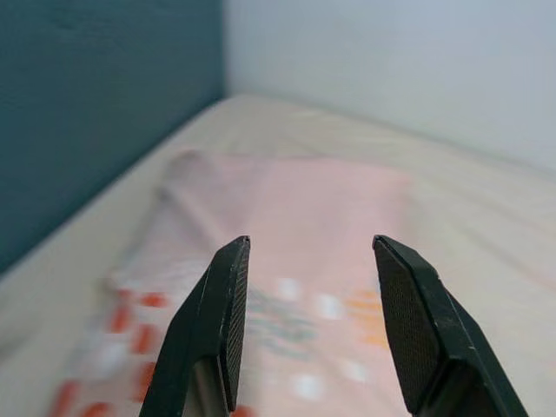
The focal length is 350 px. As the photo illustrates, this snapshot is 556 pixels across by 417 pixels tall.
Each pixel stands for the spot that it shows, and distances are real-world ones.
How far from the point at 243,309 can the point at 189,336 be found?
0.026 meters

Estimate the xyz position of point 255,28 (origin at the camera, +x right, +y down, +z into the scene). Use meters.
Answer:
(-0.055, -0.441, 0.875)

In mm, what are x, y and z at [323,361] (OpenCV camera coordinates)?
(35, 121, 268)

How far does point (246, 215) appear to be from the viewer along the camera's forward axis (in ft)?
1.256

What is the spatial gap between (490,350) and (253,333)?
0.231 m

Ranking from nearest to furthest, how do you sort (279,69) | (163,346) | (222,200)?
(163,346) < (222,200) < (279,69)

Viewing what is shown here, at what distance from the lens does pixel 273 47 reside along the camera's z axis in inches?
34.87

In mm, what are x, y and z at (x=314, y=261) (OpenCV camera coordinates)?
(35, 56, 341)

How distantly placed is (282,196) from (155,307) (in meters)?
0.186

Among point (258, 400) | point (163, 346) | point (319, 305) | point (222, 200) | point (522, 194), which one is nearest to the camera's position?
point (163, 346)

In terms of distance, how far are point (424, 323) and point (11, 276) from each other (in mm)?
613

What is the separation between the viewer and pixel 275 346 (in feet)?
0.891

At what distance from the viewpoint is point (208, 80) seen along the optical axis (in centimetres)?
86.9

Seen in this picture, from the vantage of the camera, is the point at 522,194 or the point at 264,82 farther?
the point at 264,82

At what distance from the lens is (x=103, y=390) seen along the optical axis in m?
0.259

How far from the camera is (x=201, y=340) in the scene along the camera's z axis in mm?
70

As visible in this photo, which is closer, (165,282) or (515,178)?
(165,282)

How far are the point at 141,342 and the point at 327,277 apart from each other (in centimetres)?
16.8

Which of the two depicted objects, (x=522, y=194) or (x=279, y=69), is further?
(x=279, y=69)

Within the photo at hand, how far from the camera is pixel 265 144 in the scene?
0.792 m

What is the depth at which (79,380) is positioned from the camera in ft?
0.912

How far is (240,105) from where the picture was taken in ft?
3.000

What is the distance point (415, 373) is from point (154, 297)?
27.3cm
